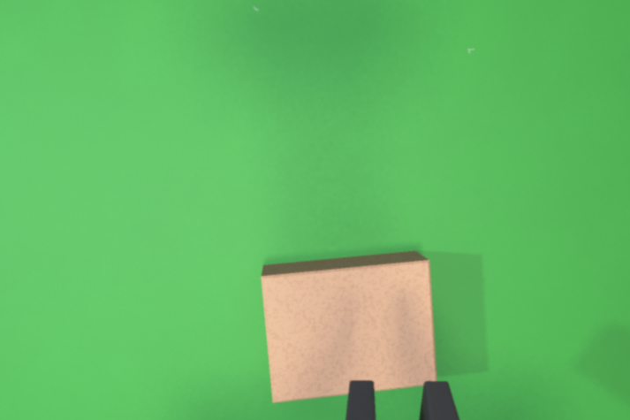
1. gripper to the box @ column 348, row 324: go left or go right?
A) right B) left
B
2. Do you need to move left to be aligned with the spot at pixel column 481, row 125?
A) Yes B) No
B
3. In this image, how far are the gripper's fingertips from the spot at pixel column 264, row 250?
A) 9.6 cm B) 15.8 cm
A
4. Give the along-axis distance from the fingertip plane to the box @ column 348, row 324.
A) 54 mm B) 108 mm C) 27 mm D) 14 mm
A
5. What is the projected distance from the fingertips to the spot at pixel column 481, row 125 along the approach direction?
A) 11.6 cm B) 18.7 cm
A
